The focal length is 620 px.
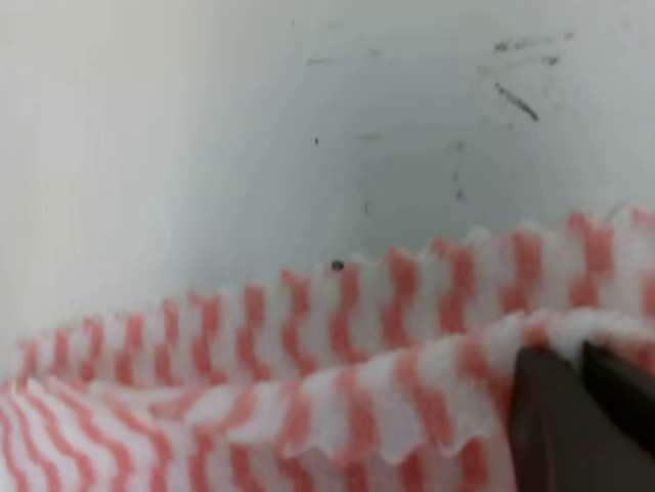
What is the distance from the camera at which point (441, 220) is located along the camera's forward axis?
0.158 m

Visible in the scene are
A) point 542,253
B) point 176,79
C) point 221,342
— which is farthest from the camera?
point 176,79

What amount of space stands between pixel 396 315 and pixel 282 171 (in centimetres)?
5.6

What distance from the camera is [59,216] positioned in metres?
0.215

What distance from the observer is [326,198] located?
17.2cm

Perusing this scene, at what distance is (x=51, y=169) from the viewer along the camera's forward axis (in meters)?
0.220

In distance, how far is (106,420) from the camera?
17.0 centimetres

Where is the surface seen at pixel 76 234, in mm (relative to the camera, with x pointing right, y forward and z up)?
(-81, 210, 10)

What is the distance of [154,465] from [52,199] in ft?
0.348

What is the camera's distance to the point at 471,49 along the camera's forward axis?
162 mm

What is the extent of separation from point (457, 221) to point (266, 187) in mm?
57

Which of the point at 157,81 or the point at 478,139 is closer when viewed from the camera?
the point at 478,139

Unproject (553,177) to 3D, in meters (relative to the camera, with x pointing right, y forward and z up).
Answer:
(0.056, 0.148, 0.020)

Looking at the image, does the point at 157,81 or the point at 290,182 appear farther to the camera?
the point at 157,81

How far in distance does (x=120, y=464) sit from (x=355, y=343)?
0.070m

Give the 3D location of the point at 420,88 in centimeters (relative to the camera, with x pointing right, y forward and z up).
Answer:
(2.8, 16.6, 4.7)

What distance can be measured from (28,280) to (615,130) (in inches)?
7.33

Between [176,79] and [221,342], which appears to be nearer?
[221,342]

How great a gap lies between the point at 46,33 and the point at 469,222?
176 millimetres

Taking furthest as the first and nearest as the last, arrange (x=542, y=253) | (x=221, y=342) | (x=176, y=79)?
(x=176, y=79)
(x=221, y=342)
(x=542, y=253)

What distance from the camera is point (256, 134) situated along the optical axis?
186 mm

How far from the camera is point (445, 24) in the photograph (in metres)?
0.167

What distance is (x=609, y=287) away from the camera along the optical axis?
0.131m
